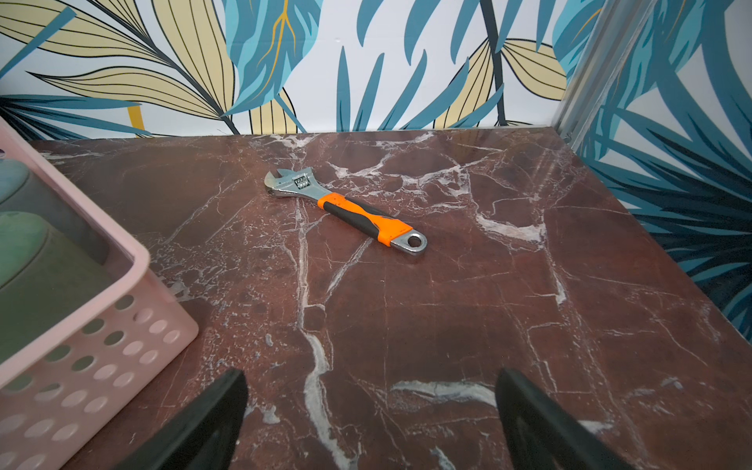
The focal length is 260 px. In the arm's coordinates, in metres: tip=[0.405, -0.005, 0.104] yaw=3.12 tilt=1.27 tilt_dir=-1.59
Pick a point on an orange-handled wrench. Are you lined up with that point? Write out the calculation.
Orange-handled wrench: at (382, 227)
Spot straight below the gripper: (373, 438)
Offset right in the image ≈ 0.010 m
Offset up in the image ≈ 0.148 m
Image right, in the arm's axes = (cos(yaw), sin(yaw)) = (cos(3.12), sin(3.12)) = (-1.000, 0.022)
Image up, in the arm's axes = (-sin(yaw), cos(yaw)) = (-0.022, -1.000)
Move = offset right × image right + offset up × image up = 0.010 × (-1.000, 0.022) + 0.148 × (-0.022, -1.000) = (-0.013, -0.148) m
Target = tip + move = (0.405, -0.005) + (-0.013, -0.148) = (0.392, -0.153) m
Length of the move = √((-0.013)² + (-0.148)²) = 0.149 m
Lined up (within 0.02 m)? 0.149 ≥ 0.02, so no
